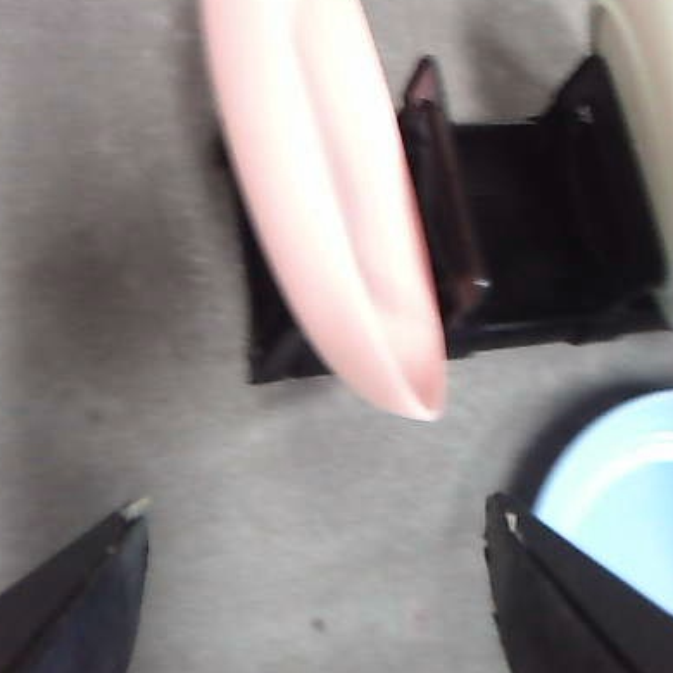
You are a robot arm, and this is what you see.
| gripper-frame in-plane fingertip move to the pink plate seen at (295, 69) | 1 centimetre left / 6 centimetres up |
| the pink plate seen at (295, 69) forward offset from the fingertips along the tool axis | 8 centimetres |
